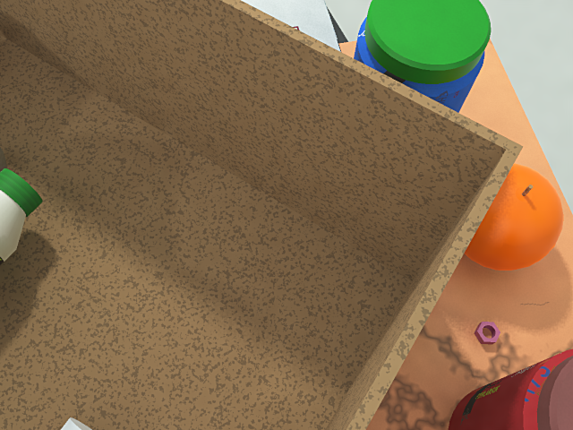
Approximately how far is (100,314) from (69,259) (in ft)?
0.149

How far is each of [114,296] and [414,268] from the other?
193 millimetres

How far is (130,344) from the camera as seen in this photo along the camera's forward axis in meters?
0.354

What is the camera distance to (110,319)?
0.360 metres

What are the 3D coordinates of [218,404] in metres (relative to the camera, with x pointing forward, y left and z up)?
(0.340, 0.041, -0.113)

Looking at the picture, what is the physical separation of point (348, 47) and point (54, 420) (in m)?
0.341

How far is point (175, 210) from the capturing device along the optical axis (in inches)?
15.47

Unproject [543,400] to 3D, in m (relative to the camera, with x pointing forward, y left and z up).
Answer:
(0.224, -0.101, -0.073)

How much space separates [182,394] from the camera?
1.122ft

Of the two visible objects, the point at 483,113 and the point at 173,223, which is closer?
the point at 173,223

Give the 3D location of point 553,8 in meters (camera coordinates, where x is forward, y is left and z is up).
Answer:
(1.425, -0.671, 0.518)

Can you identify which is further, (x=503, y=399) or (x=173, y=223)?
(x=173, y=223)

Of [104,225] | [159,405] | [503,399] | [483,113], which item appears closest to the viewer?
[503,399]

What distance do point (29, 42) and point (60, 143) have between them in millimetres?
87

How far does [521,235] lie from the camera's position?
33.2cm

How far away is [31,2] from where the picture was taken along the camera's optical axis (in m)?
0.370

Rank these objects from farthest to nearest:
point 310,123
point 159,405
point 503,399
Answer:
point 159,405 > point 310,123 > point 503,399

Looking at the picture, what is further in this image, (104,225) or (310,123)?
(104,225)

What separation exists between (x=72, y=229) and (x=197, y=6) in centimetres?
19.1

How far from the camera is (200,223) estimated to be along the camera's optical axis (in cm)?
38.9

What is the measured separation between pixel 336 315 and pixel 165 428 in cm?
12.4

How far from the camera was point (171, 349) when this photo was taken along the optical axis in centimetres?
35.3

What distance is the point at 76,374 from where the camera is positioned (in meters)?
0.346
